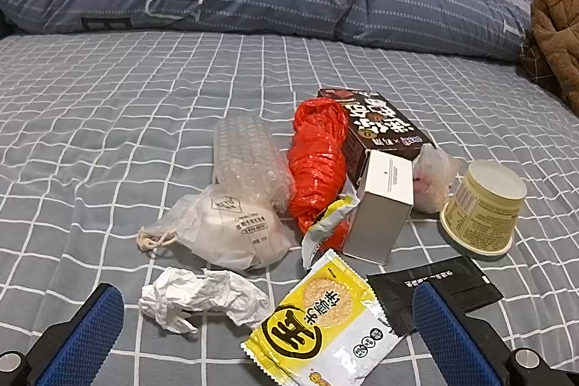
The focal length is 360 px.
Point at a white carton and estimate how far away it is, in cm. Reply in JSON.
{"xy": [385, 189], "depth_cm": 26.8}
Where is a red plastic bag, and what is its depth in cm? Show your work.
Pixel: (316, 160)
Edge pixels: (289, 164), (346, 166)
Apparent size = sqrt((346 - 289)**2 + (166 - 164)**2) = 57 px
Real size ~ 5.3 cm
Distance = focal length * real size / apparent size = 360 * 5.3 / 57 = 33.5 cm
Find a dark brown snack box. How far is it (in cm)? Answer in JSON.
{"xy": [378, 128], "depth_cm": 38.2}
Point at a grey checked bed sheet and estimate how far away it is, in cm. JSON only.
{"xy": [59, 144], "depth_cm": 40.3}
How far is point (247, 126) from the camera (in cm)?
39.3
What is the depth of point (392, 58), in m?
0.795
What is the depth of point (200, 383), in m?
0.208
